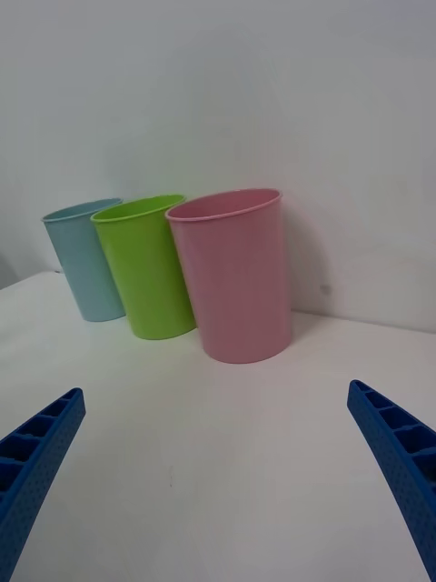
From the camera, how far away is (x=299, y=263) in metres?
0.593

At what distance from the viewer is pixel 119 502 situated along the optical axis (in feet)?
1.157

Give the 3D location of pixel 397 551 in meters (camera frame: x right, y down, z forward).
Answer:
(0.140, 0.198, 0.271)

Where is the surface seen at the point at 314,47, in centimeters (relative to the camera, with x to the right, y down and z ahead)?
(12.6, -30.8, 44.2)

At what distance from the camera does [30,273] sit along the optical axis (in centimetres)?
128.0

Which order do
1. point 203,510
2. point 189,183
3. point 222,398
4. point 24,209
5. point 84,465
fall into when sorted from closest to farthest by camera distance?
point 203,510, point 84,465, point 222,398, point 189,183, point 24,209

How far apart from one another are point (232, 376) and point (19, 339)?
49.4 cm

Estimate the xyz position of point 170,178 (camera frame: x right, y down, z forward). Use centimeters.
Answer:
(-8.3, -21.7, 67.4)

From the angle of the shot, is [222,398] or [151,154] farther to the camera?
[151,154]

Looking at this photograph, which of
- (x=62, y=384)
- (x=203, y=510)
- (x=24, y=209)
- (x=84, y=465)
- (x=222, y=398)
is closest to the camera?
(x=203, y=510)

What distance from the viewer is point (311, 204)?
1.756ft

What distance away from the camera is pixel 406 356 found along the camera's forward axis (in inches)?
18.57

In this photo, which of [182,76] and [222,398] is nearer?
[222,398]

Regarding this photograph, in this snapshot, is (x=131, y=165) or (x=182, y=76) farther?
(x=131, y=165)

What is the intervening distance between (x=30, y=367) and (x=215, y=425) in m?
0.386

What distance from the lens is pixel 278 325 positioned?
52.0 centimetres

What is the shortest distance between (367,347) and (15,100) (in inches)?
37.53

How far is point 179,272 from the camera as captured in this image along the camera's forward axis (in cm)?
59.5

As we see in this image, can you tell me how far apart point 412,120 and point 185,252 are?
12.52 inches

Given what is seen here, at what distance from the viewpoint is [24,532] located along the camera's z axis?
0.096 meters

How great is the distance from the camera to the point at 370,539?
281 mm

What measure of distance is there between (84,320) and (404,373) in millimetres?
612

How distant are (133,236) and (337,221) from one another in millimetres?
305
